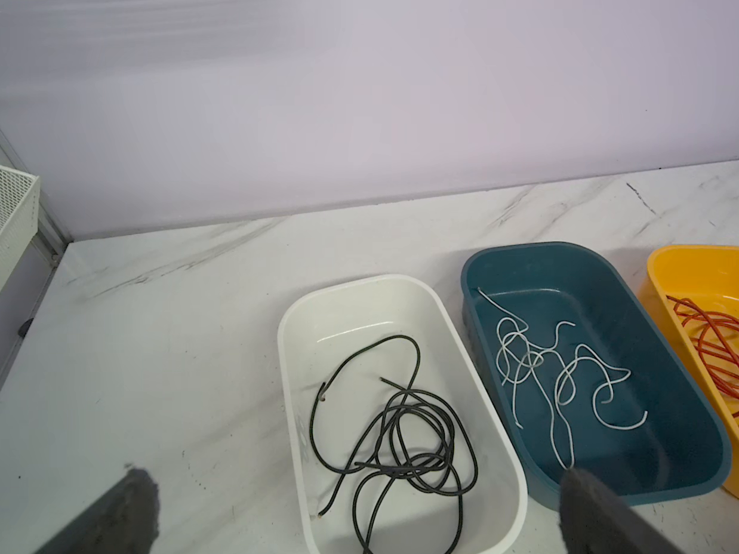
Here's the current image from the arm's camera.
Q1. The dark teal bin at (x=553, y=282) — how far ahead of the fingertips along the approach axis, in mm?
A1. approx. 351 millimeters

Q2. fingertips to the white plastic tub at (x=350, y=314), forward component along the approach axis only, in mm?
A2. approx. 307 millimeters

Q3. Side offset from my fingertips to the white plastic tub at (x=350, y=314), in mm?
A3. left 8 millimeters

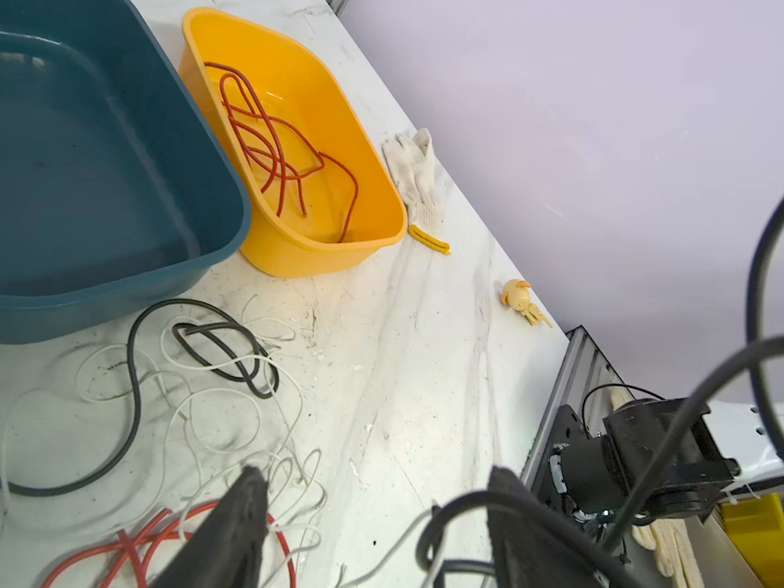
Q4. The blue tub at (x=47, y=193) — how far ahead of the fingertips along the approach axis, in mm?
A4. approx. 186 millimeters

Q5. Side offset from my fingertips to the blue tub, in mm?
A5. left 209 millimeters

